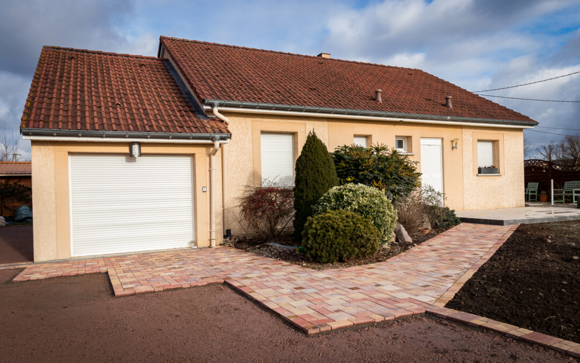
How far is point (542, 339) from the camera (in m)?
3.67
